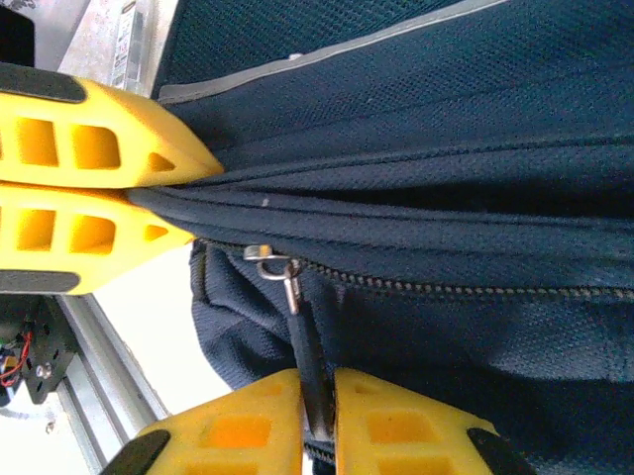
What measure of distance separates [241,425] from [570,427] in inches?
2.39

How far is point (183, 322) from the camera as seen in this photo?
27.3cm

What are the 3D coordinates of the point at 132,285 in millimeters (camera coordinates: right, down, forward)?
(-151, 36, 318)

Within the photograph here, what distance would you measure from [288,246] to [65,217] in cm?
5.5

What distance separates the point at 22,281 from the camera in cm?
9.5

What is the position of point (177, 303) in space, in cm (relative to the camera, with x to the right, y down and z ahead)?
(-10.1, 4.5, 28.1)

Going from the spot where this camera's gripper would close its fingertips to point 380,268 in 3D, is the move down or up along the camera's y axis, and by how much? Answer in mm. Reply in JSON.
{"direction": "up", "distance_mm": 30}

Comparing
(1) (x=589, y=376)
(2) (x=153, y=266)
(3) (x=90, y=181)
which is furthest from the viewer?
(2) (x=153, y=266)

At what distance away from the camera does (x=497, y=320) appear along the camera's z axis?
77 mm

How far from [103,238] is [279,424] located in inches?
2.78

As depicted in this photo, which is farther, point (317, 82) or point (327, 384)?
point (317, 82)

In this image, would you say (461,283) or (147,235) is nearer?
(461,283)

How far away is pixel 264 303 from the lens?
0.10 meters

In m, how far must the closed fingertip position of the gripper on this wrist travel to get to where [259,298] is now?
0.03

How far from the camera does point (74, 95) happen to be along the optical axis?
88 mm

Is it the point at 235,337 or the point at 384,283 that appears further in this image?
the point at 235,337

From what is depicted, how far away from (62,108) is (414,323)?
9.2 centimetres

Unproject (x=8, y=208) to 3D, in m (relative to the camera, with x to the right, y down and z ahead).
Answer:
(-0.071, -0.008, 0.088)

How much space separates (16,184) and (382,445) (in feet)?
0.32

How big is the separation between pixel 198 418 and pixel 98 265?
0.05m

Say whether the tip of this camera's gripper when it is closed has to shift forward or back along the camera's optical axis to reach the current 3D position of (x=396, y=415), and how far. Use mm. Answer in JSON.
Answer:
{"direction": "back", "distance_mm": 23}

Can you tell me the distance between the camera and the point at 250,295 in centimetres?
10.3

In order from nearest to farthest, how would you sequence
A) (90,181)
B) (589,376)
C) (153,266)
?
(589,376)
(90,181)
(153,266)

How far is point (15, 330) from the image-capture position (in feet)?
1.22

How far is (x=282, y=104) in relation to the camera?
110mm

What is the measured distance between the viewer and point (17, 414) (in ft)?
1.24

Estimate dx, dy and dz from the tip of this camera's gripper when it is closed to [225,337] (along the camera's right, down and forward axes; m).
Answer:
(-0.026, -0.008, 0.016)
